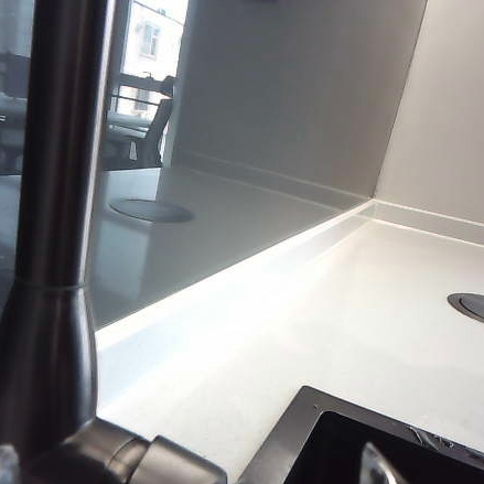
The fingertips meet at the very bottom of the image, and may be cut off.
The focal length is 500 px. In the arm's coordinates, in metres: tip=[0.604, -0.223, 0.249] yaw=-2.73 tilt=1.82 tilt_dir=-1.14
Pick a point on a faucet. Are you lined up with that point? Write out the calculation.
Faucet: pixel (89, 473)
Going straight down, the gripper lands: below the picture
Error right in the picture: about -0.035 m
Error up in the picture: about 0.061 m
Picture right, in the arm's axes = (cos(yaw), sin(yaw)) = (cos(-2.73), sin(-2.73)) = (-0.916, -0.400)
Picture up, in the arm's axes = (-sin(yaw), cos(yaw)) = (0.400, -0.916)
Move = error right * picture right + error up * picture up = -0.035 * (-0.916, -0.400) + 0.061 * (0.400, -0.916) = (0.056, -0.042) m
Goal = tip + move = (0.604, -0.223) + (0.056, -0.042) = (0.660, -0.265) m
Length of the move = sqrt(0.056^2 + (-0.042)^2) = 0.070 m
Lined up (within 0.02 m)? 0.070 >= 0.02, so no
